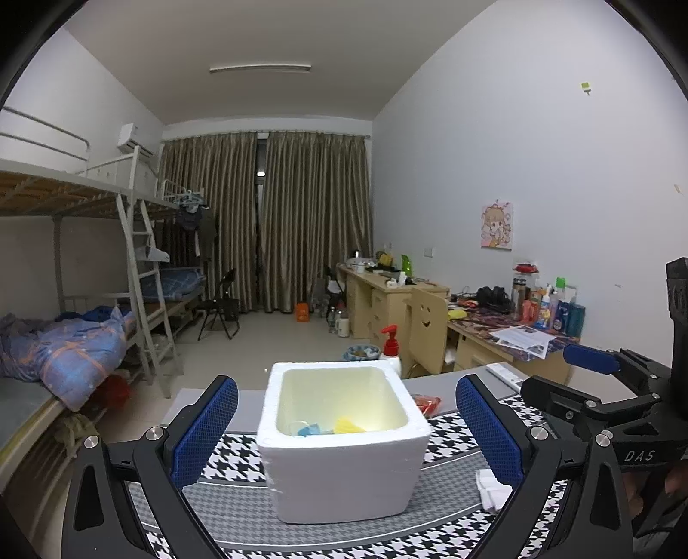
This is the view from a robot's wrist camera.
Operator: Find the depth of the white foam box at pixel (342, 434).
Robot: 23 cm
Operator: What's the depth to pixel (217, 281)?
Robot: 357 cm
Operator: Find the depth of pixel (261, 220).
Robot: 362 cm
Operator: Distance, pixel (191, 410) to the white foam box at pixel (342, 434)?
Robot: 19 cm
Operator: Which lies at the greater depth: pixel (196, 489) or pixel (471, 93)?
Robot: pixel (471, 93)
